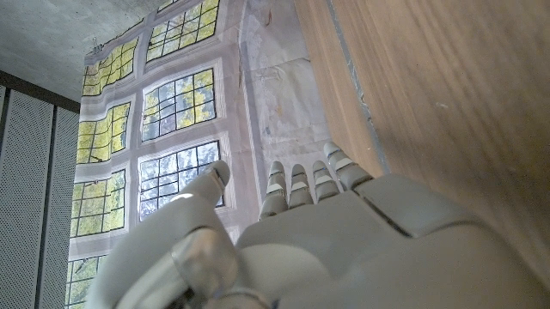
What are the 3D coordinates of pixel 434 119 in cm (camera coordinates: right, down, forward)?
(9.9, -2.2, 11.5)

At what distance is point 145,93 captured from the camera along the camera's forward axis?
2.164 feet

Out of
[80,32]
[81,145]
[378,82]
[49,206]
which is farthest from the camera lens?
[49,206]

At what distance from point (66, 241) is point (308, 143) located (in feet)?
4.655

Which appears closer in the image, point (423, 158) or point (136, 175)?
point (423, 158)

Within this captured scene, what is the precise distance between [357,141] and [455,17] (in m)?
0.195

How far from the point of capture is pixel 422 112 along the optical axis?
124 mm

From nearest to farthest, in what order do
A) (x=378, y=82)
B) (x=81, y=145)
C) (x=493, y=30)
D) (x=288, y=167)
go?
(x=493, y=30), (x=378, y=82), (x=288, y=167), (x=81, y=145)

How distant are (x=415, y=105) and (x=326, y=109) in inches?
13.19

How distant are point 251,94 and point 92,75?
0.774 meters

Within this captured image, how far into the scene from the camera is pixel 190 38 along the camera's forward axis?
66.2 cm

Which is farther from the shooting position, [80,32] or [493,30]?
[80,32]

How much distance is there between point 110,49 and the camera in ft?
2.678

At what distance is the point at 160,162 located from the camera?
0.571 meters

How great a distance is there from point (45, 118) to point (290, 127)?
1662mm

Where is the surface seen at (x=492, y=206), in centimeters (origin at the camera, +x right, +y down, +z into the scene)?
(10.5, 2.0, 9.0)

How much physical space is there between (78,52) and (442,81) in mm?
1534

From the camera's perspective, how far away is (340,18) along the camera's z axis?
229 millimetres

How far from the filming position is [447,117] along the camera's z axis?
0.345 feet

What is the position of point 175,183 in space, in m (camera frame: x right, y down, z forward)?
(-0.268, 0.062, 0.539)

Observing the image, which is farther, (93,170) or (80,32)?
(80,32)

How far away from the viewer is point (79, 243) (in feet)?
1.972

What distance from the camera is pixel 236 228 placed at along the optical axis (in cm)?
46.9
